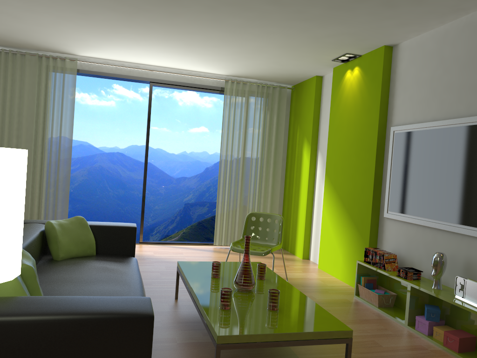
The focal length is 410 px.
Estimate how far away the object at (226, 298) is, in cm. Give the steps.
Edges: (226, 287), (224, 309)
Real size ≈ 14.2 cm
Apparent size = sqrt((226 - 224)^2 + (309 - 287)^2) = 22 px
Depth = focal length * real size / apparent size = 410 * 14.2 / 22 = 264.6 cm
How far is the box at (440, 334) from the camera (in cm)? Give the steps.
Edges: (433, 329), (455, 329)
Real size ≈ 17.0 cm
Apparent size = 455 - 433 = 22 px
Depth = focal length * real size / apparent size = 410 * 17.0 / 22 = 316.8 cm
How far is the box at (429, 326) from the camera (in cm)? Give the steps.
Edges: (415, 317), (444, 324)
Real size ≈ 24.0 cm
Apparent size = sqrt((444 - 415)^2 + (324 - 317)^2) = 30 px
Depth = focal length * real size / apparent size = 410 * 24.0 / 30 = 328.0 cm
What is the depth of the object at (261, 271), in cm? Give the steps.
Edges: (262, 263), (260, 279)
Real size ≈ 13.8 cm
Apparent size = sqrt((262 - 260)^2 + (279 - 263)^2) = 16 px
Depth = focal length * real size / apparent size = 410 * 13.8 / 16 = 353.6 cm
